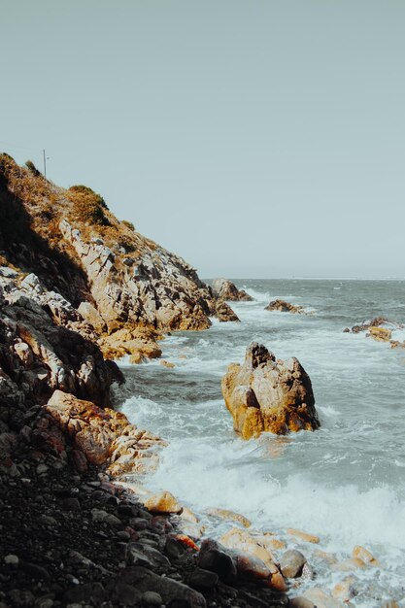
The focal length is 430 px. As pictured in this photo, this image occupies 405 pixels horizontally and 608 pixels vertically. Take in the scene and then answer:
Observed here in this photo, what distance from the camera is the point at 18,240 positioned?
37.5m

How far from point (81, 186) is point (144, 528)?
5061 centimetres

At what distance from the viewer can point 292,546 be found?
28.4 feet

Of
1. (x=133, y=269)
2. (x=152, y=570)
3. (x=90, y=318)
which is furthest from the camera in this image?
(x=133, y=269)

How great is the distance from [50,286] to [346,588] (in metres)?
32.5

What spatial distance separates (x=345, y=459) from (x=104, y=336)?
77.1 feet

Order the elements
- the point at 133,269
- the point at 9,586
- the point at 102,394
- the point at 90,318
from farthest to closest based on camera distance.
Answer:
the point at 133,269, the point at 90,318, the point at 102,394, the point at 9,586

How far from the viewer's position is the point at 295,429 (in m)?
15.0

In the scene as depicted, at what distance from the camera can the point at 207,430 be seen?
15.3 m

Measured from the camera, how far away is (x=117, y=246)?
4509 centimetres

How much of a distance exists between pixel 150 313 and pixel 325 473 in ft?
100

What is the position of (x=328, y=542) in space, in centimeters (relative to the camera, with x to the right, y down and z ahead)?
(262, 494, 890)

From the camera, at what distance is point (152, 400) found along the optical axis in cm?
1859

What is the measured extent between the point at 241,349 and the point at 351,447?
62.0 feet

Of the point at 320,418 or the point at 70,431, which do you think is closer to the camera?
the point at 70,431

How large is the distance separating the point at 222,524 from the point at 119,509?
2.27m

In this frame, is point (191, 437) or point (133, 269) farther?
point (133, 269)

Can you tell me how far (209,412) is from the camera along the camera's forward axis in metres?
17.4

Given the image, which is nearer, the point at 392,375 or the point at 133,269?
the point at 392,375

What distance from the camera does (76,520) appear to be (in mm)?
8344

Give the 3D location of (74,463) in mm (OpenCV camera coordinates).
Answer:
(-3311, 4126, 11086)

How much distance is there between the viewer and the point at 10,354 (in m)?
13.7

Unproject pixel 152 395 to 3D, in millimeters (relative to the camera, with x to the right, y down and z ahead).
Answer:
(-2230, 4133, 19328)
